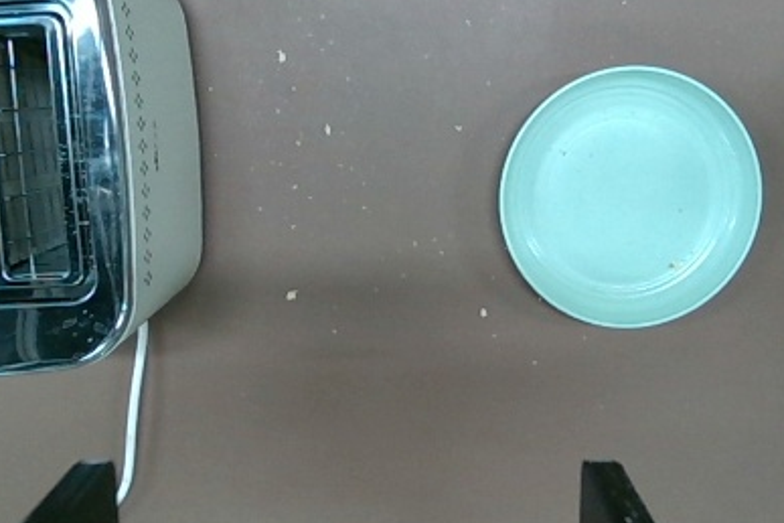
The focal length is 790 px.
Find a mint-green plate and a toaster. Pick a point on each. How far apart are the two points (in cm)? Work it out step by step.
Mint-green plate: pixel (631, 173), depth ~ 60.0 cm
Toaster: pixel (63, 41), depth ~ 41.5 cm
Gap across the image ~ 36.1 cm
Depth gap = 60.0 - 41.5 = 18.5 cm
Distance = sqrt(gap across the image**2 + depth gap**2) = sqrt(36.1**2 + 18.5**2) = 40.6 cm
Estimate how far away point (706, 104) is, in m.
0.585
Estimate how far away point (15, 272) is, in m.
0.433
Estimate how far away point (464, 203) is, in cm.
60.9
